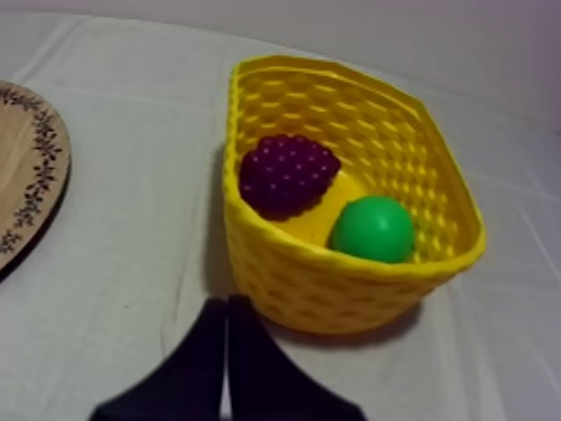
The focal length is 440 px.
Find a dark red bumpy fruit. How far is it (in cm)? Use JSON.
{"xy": [290, 167], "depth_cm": 35.0}
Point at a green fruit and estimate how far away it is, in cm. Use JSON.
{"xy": [374, 231], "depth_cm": 30.5}
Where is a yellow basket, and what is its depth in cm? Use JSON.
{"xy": [324, 291], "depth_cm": 24.0}
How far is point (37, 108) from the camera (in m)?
0.389
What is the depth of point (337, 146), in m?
0.417
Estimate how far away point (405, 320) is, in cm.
32.3
